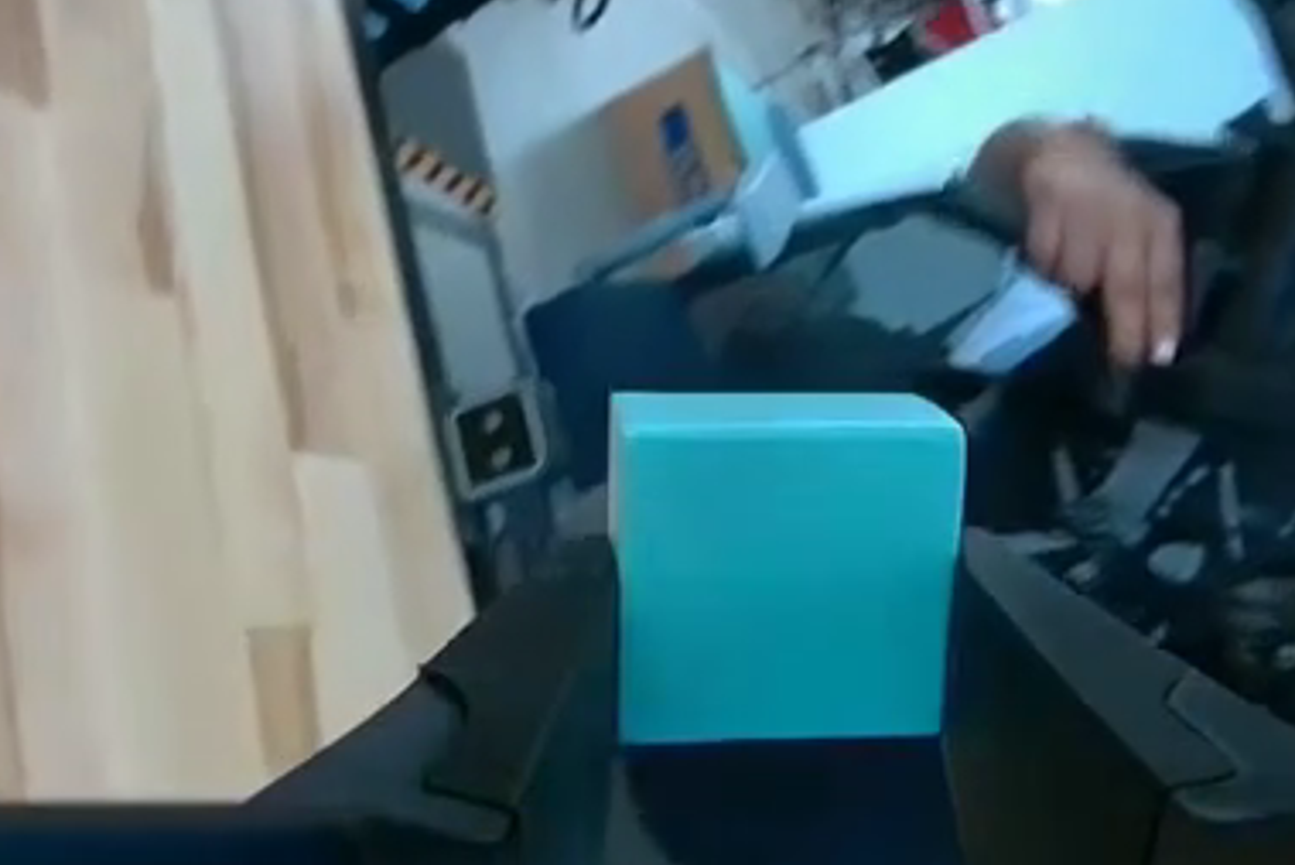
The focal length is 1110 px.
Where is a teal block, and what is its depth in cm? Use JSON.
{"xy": [784, 494], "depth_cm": 9.5}
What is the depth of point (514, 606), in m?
0.09
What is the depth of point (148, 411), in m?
0.38
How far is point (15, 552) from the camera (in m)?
0.32
